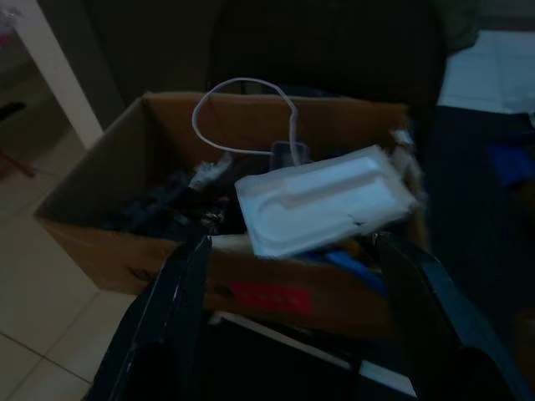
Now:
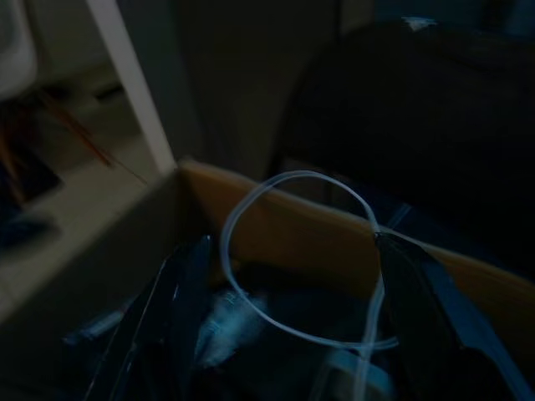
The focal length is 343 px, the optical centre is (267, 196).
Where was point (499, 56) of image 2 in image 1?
[329, 0]
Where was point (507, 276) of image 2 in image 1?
[352, 100]
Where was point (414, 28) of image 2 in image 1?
out of view
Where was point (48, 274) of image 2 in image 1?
[92, 157]
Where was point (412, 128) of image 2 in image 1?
[295, 43]
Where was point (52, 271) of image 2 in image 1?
[93, 156]
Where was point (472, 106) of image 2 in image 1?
[321, 25]
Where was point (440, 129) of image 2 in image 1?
[309, 40]
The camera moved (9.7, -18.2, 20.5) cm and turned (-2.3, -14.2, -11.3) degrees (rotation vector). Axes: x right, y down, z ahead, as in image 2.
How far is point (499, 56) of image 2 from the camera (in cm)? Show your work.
Match in image 1: (329, 0)
Lens distortion: small
Corrected for the turn = (329, 0) rotated by (2.3, 14.2, 11.3) degrees = (470, -12)
Parallax in y = -12 − 56 = -68 px
Pixels from centre = -12 − 196 = -208 px
Depth = (focal length × move down − pixels from centre × move ahead) / parallax = (343 × (-18.2) − (-208) × 20.5) / (-68) = (-6242.6 − (-4264)) / (-68) = -1978.6 / (-68) = 29.1 cm
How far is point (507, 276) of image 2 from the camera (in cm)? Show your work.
Match in image 1: (352, 100)
Lens distortion: small
Corrected for the turn = (352, 100) rotated by (2.3, 14.2, 11.3) degrees = (473, 104)
Parallax in y = 104 − 276 = -172 px
Pixels from centre = 104 − 196 = -92 px
Depth = (focal length × move down − pixels from centre × move ahead) / parallax = (343 × (-18.2) − (-92) × 20.5) / (-172) = (-6242.6 − (-1886)) / (-172) = -4356.6 / (-172) = 25.3 cm
